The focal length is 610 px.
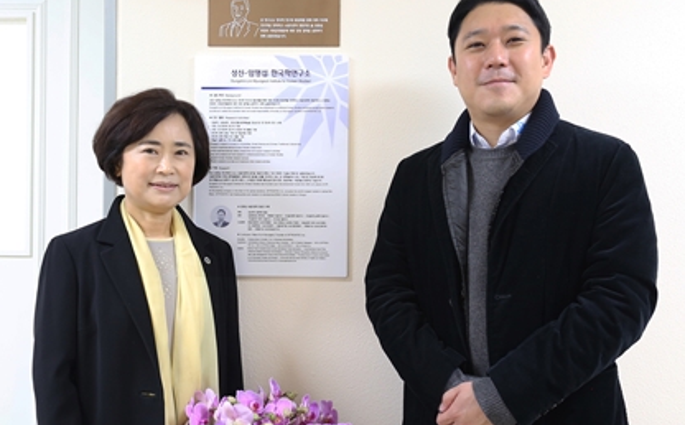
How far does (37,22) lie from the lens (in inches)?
69.1

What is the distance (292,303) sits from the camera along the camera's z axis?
1.67 m

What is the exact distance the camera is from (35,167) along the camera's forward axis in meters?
1.78

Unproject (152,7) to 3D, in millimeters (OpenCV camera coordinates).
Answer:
(-512, -552, 1599)

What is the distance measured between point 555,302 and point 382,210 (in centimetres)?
51

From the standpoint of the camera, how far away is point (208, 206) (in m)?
1.64

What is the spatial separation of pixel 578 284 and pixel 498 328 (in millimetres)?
190

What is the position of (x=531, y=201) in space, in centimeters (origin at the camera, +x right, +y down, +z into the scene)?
(38, -2, 127)

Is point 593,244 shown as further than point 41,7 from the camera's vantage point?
No

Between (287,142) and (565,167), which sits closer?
(565,167)

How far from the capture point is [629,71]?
5.57 ft

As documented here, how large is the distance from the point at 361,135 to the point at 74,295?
2.74ft

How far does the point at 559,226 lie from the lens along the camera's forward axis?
1.27 m

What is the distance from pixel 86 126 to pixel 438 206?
1092 millimetres

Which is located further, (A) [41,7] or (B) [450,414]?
(A) [41,7]

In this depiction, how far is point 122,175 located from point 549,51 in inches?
38.9

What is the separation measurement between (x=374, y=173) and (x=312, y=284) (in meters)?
0.35

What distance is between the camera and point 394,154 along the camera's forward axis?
1.68 meters

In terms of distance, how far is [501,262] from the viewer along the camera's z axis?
4.18 ft

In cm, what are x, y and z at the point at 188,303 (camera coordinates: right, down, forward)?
(-35, 20, 135)

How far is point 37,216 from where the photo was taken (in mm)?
1779
